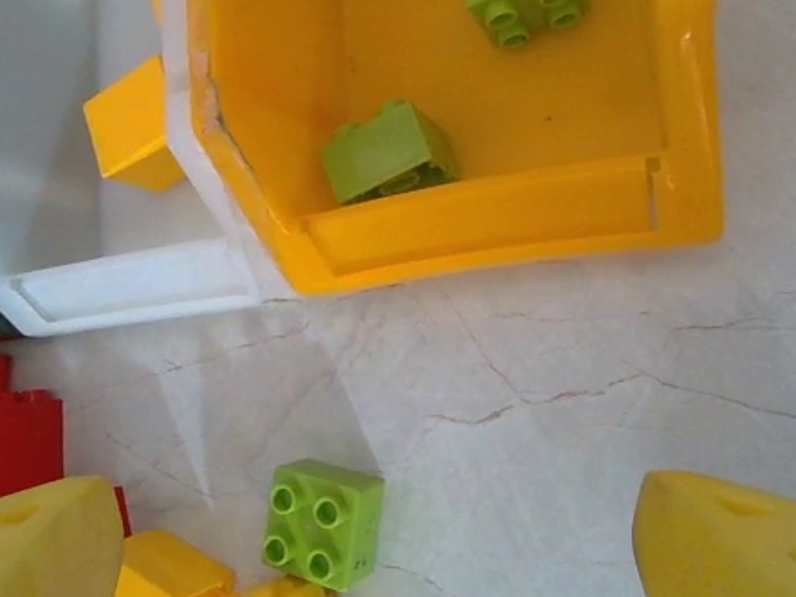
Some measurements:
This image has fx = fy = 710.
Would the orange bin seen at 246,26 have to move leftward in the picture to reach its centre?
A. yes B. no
B.
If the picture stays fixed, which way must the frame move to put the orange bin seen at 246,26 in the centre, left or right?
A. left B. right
A.
